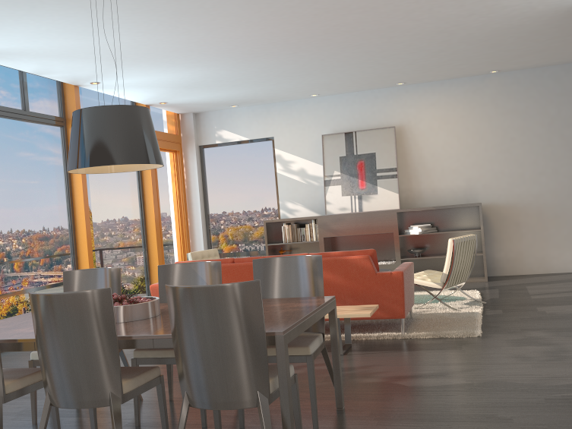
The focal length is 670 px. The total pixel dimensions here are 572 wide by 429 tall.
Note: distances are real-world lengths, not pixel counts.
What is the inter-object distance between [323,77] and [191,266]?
18.4ft

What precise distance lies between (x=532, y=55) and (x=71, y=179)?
650 centimetres

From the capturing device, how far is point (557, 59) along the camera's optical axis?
9850mm

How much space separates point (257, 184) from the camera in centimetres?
1172

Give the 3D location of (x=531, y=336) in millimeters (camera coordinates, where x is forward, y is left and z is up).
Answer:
(5933, -2143, -1069)

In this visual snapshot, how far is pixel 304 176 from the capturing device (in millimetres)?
11399

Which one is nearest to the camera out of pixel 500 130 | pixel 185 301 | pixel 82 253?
pixel 185 301

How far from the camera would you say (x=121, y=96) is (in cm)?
979

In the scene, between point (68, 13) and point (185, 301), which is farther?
point (68, 13)

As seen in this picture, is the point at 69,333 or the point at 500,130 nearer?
the point at 69,333

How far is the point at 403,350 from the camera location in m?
5.79

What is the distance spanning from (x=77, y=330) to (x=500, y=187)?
8575 millimetres

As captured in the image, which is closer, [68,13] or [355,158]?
[68,13]

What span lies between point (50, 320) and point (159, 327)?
566 millimetres

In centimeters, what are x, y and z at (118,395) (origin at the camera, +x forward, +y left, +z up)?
(330, 83, -89)

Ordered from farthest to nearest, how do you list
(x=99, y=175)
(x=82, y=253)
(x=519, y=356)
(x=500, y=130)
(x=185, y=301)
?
(x=500, y=130)
(x=99, y=175)
(x=82, y=253)
(x=519, y=356)
(x=185, y=301)

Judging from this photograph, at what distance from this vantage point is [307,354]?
3.90 meters

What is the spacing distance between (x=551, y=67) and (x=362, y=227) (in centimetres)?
373

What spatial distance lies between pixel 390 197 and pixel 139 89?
4.19 m

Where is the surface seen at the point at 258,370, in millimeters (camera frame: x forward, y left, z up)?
(3057, 125, -711)

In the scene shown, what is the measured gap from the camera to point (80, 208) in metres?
8.75

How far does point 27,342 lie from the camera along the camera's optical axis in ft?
11.5

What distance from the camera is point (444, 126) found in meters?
10.8
